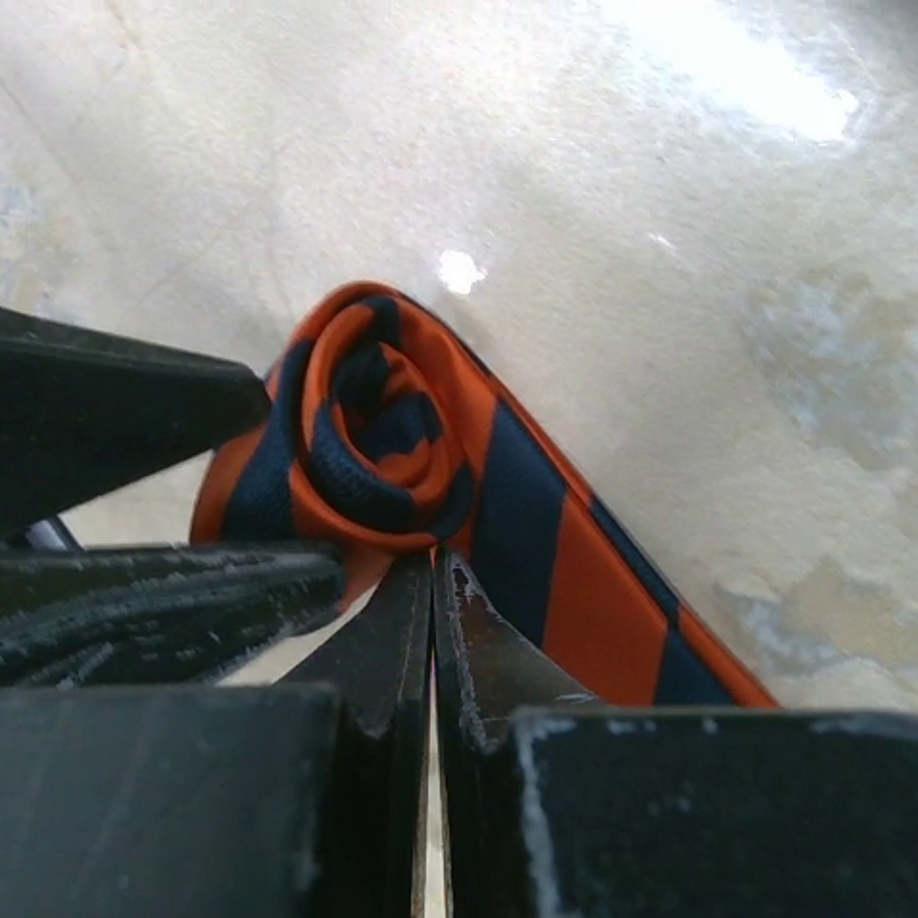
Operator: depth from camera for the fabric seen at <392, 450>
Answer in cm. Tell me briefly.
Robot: Somewhere near 14.8 centimeters.
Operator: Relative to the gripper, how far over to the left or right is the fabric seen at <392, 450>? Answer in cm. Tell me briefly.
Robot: 0.8 centimeters left, approximately.
